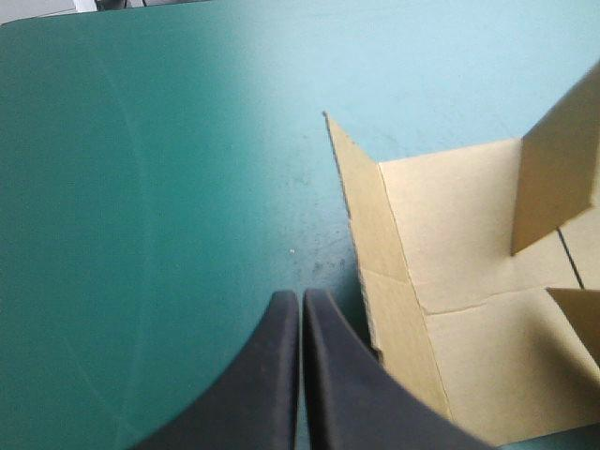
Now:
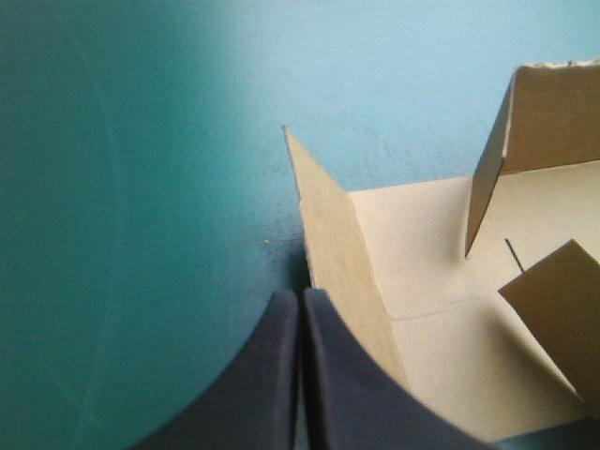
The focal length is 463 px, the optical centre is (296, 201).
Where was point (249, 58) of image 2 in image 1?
[268, 71]
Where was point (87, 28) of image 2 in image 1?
[110, 48]
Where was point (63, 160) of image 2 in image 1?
[91, 177]
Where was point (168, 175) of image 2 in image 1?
[193, 188]
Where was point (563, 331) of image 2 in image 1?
[599, 333]
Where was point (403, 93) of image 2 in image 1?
[422, 100]
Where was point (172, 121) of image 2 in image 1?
[195, 135]
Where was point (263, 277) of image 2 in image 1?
[291, 286]
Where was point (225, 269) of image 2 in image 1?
[252, 279]
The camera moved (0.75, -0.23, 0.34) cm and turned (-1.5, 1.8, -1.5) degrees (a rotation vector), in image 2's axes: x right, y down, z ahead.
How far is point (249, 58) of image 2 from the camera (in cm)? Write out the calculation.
In image 1: (268, 71)
Lens distortion: small
With the camera's turn undone = (268, 71) rotated by (1.5, -1.8, 1.5) degrees = (257, 57)
Disparity in x = 257 - 249 = 8 px, too small to triangulate
Depth by eye ≈ 48.1 cm
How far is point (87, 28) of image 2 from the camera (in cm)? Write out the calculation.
In image 1: (110, 48)
Lens distortion: small
With the camera's turn undone = (110, 48) rotated by (1.5, -1.8, 1.5) degrees = (95, 27)
Disparity in x = 95 - 87 = 8 px, too small to triangulate
Depth by eye ≈ 50.8 cm
